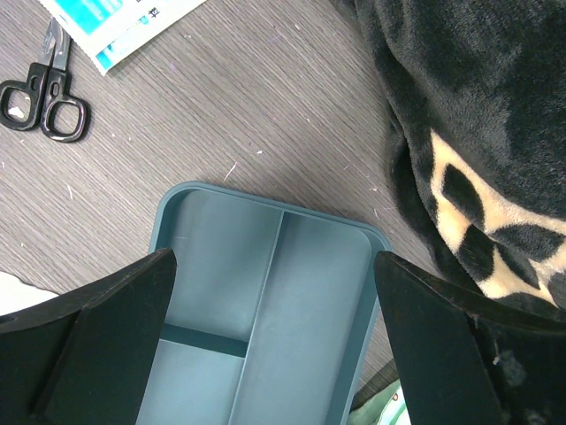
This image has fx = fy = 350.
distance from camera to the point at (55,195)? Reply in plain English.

The camera sees the point at (55,195) at a depth of 24.3 centimetres.

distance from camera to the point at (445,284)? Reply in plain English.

The camera sees the point at (445,284) at a depth of 10.3 centimetres.

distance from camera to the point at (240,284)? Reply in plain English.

The camera sees the point at (240,284) at a depth of 25.3 centimetres.

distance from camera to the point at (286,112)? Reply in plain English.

The camera sees the point at (286,112) at a depth of 24.5 centimetres.

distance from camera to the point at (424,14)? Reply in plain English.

The camera sees the point at (424,14) at a depth of 16.2 centimetres.

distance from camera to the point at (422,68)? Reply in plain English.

The camera sees the point at (422,68) at a depth of 17.7 centimetres.

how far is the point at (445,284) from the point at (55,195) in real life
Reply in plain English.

From the point at (55,195) to the point at (445,284) it is 25.2 centimetres.

